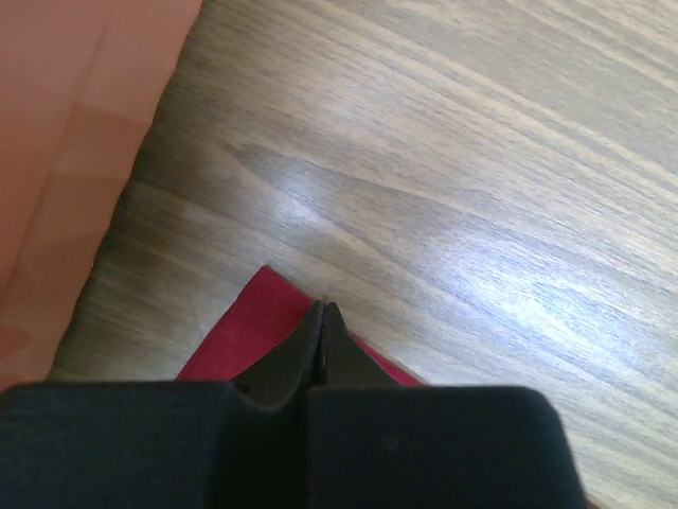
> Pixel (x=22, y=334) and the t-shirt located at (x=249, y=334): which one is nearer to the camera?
pixel (x=22, y=334)
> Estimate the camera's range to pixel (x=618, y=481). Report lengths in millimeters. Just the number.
161
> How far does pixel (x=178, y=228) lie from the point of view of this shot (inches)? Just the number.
5.9
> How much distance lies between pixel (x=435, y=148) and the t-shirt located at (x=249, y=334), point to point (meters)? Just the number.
0.094
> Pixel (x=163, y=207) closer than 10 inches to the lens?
Yep.
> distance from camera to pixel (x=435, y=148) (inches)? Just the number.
5.6
